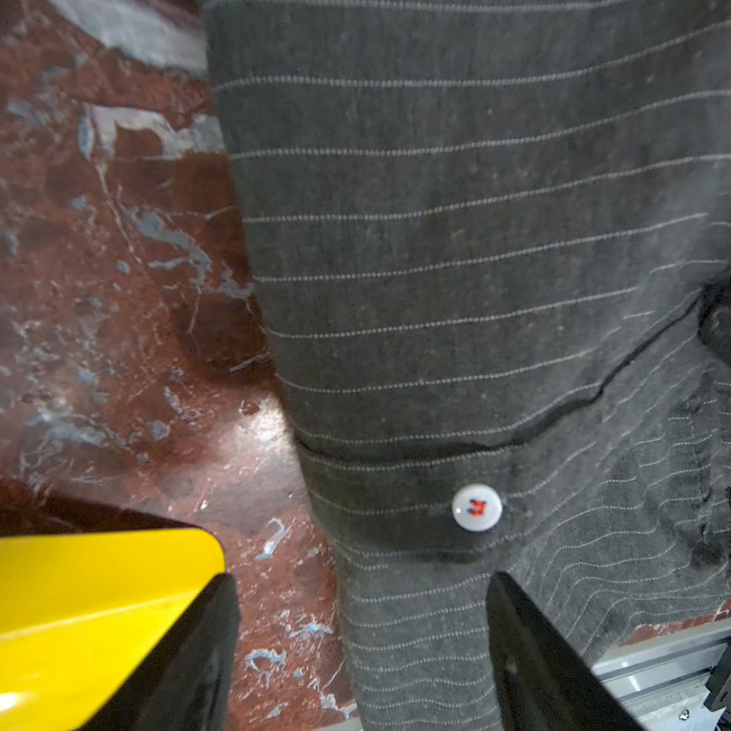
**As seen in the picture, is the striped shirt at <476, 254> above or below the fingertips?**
Above.

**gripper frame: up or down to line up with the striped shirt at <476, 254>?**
up

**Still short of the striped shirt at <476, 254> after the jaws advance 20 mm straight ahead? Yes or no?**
Yes.

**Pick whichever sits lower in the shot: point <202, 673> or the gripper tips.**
Point <202, 673>.

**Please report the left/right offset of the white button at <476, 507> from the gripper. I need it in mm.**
right by 32

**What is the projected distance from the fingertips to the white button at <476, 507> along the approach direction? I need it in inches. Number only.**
0.9

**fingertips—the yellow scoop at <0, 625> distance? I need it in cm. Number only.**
8.2

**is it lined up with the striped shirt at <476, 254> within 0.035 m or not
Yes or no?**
No.

